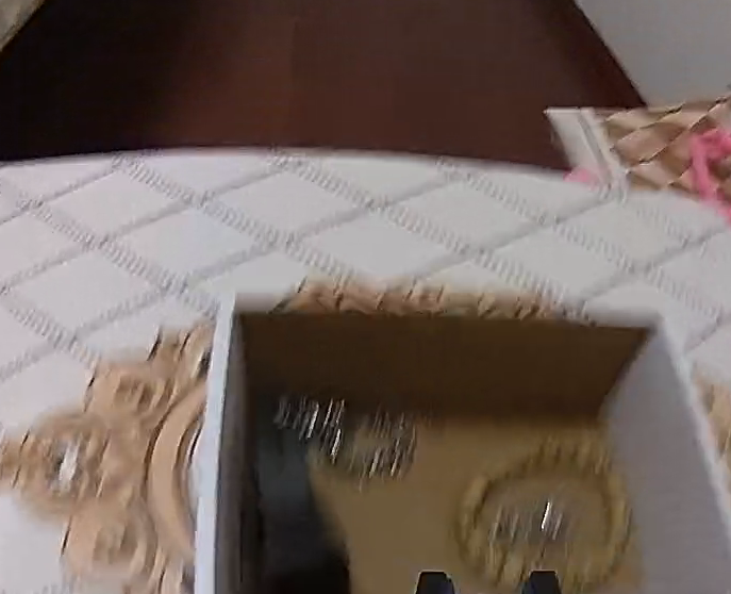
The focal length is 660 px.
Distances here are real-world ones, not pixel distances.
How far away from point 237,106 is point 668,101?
0.85m

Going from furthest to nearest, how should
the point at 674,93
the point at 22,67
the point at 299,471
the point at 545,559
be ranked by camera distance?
1. the point at 22,67
2. the point at 674,93
3. the point at 545,559
4. the point at 299,471

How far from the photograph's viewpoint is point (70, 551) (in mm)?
234

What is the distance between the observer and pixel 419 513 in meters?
0.26

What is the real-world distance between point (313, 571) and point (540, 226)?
0.862 ft

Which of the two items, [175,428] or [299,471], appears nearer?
[299,471]

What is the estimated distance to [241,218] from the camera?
14.40 inches

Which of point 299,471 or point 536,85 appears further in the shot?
point 536,85

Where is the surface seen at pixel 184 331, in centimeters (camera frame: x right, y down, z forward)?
(-8.9, 1.4, 31.1)

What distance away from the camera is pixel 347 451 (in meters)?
0.27

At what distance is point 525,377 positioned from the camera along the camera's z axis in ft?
0.90

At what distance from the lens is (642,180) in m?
0.81

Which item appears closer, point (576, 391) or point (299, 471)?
point (299, 471)

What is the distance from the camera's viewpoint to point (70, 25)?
4.761 feet

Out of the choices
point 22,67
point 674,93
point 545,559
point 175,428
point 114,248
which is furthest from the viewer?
point 22,67

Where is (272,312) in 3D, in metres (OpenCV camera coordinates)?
(-0.034, 0.005, 0.238)

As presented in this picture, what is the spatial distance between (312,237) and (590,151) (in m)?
0.61

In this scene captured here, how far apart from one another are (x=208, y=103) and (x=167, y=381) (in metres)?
1.06

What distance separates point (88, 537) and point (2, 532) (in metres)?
0.04

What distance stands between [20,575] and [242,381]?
0.410 feet

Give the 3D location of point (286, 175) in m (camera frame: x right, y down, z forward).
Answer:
(-0.049, -0.075, 0.394)

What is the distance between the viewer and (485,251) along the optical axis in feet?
1.20

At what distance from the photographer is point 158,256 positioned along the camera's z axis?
34.3 cm
